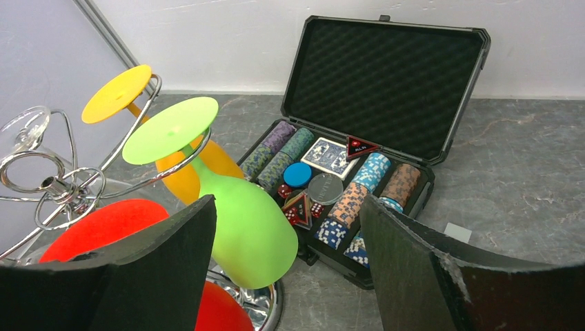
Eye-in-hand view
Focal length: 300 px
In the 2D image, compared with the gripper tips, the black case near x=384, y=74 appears higher.
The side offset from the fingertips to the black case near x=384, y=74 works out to 166 millimetres to the right.
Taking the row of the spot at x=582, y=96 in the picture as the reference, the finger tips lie below it.
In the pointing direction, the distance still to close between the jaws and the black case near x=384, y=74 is 376 millimetres.
